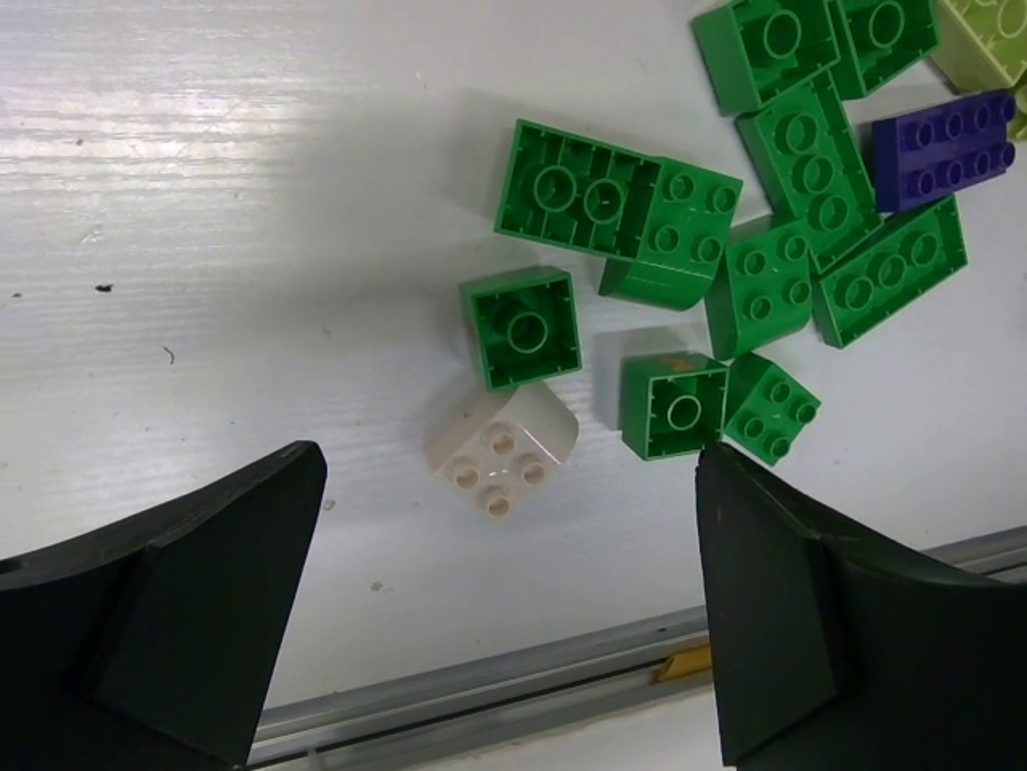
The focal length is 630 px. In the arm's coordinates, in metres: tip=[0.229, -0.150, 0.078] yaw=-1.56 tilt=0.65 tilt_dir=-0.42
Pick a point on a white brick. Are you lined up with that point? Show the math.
White brick: pixel (501, 448)
Going straight down, the gripper lands at: (433, 381)
Error right in the image ≈ 0.018 m
Error up in the image ≈ -0.019 m
Image right, in the arm's axes = (cos(yaw), sin(yaw)) = (cos(-1.56), sin(-1.56)) = (0.011, -1.000)
Image up, in the arm's axes = (-sin(yaw), cos(yaw)) = (1.000, 0.011)
Move = error right × image right + error up × image up = 0.018 × (0.011, -1.000) + (-0.019) × (1.000, 0.011) = (-0.019, -0.018) m
Target = tip + move = (0.229, -0.150) + (-0.019, -0.018) = (0.210, -0.168) m
Distance to move = √((-0.019)² + (-0.018)²) = 0.026 m
Lined up (within 0.02 m)? 0.026 ≥ 0.02, so no
